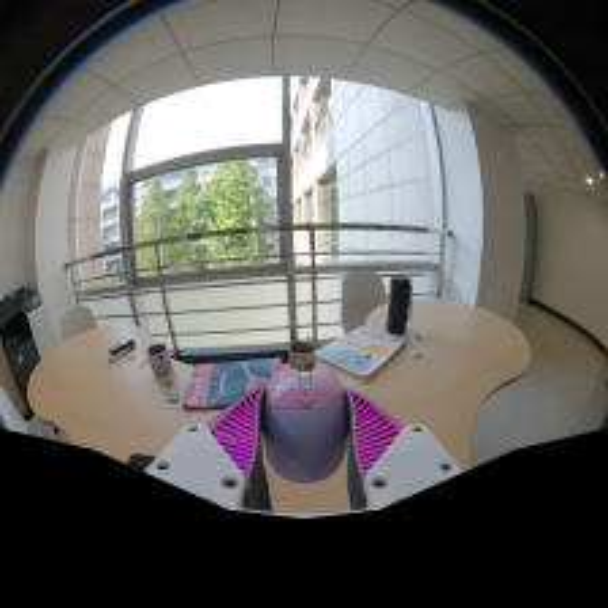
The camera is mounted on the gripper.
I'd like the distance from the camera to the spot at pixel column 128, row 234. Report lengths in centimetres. About 167.2 centimetres.
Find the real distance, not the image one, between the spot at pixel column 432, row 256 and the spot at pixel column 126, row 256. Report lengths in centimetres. About 299.1 centimetres.
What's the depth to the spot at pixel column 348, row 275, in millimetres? About 1590 millimetres.
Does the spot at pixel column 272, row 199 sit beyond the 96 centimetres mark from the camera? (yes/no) Yes.
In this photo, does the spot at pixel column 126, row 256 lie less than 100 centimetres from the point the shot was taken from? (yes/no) No.
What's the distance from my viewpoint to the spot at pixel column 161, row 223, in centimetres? About 171.0 centimetres.
